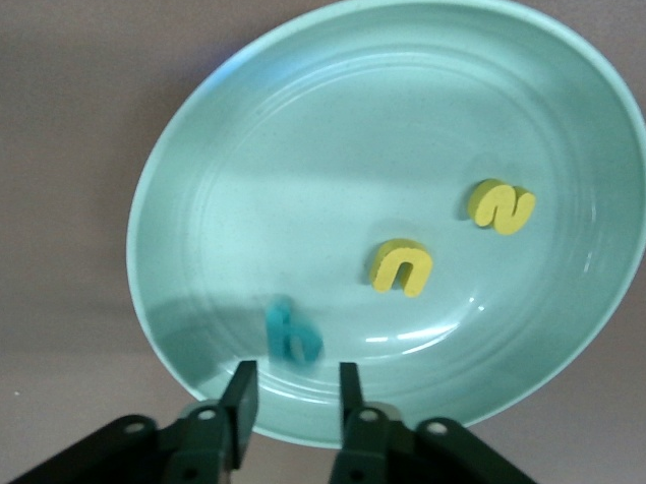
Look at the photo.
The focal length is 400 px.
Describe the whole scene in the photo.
A pale green plate sits on a plain brownish-grey surface. On it are three small letter-like pieces, two yellow and one blue. The dark jaws of a gripper reach in from the bottom edge.
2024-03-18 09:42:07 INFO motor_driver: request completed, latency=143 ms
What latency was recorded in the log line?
143 ms
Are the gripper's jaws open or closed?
Open
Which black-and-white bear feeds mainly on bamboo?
The giant panda
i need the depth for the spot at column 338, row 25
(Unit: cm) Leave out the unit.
11.3
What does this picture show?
It shows a robot gripper's view of a light green plate with a few small, colourful letter-shaped pieces on it.
